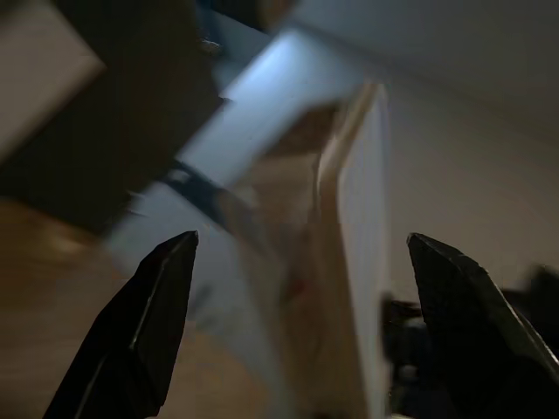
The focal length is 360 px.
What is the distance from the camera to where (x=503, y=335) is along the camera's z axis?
67 millimetres

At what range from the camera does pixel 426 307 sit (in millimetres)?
96

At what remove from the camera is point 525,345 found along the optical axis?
65 millimetres

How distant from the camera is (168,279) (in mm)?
83

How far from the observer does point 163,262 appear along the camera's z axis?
3.30 inches
